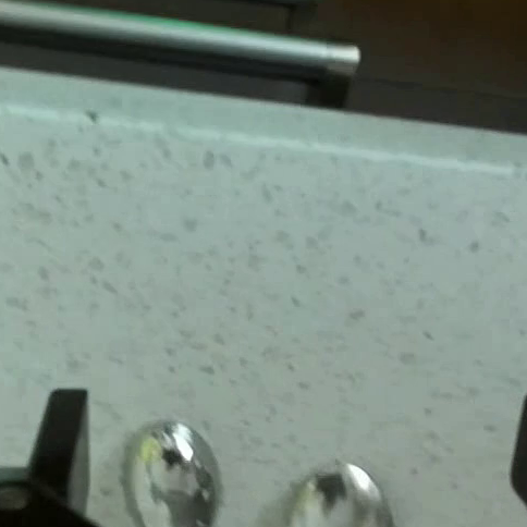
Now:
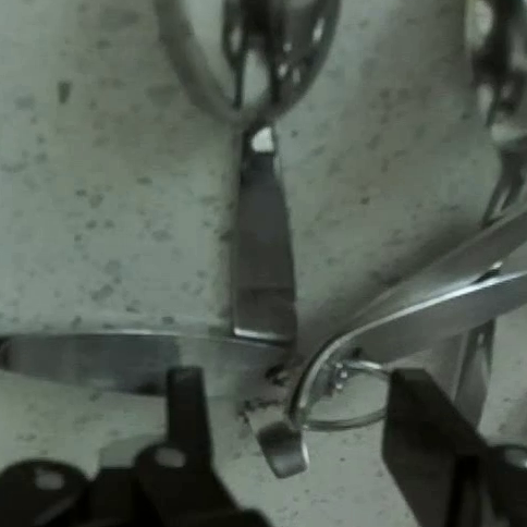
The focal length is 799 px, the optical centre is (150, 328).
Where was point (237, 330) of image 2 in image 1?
out of view
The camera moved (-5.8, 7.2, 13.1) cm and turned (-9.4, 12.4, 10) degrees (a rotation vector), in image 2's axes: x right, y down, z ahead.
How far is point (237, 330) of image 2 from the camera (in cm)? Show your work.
Match in image 1: out of view, so can't triangulate
Depth ≈ 16.8 cm
